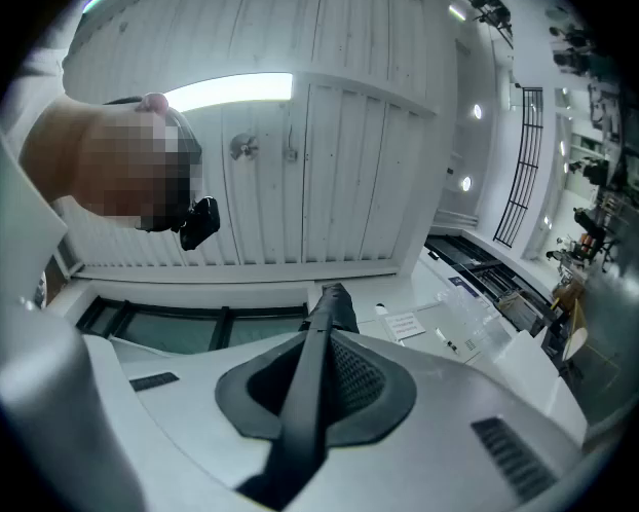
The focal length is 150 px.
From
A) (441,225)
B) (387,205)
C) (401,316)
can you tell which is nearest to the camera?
(401,316)

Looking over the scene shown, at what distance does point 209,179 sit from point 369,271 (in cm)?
198.9

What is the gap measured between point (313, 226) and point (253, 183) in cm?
73.8

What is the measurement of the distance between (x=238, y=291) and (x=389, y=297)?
1632mm

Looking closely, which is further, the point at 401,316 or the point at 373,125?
the point at 373,125

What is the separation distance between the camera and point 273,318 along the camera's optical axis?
1.71 meters

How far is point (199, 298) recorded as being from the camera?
1.48 m

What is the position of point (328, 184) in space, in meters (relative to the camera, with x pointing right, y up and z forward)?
(0.084, 0.692, 1.415)

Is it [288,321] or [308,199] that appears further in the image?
[288,321]

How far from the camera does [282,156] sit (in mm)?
1206

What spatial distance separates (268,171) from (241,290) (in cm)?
120.7

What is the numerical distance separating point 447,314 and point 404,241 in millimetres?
1125

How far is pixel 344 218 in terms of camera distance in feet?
5.38

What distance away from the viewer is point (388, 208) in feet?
5.42

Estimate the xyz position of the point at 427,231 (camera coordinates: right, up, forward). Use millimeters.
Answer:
(1308, 290, 1632)

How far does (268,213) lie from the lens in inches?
57.53

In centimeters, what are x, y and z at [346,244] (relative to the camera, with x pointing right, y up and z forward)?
(32.4, 14.1, 181.8)

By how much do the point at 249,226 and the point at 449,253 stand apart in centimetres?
465.9

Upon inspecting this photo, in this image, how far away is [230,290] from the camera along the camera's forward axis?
1.49m

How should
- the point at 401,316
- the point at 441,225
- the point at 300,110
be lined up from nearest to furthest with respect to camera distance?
the point at 401,316, the point at 300,110, the point at 441,225

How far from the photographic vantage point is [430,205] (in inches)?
57.39

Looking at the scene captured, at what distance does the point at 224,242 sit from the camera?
152.8 cm

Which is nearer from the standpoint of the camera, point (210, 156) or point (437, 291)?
point (210, 156)
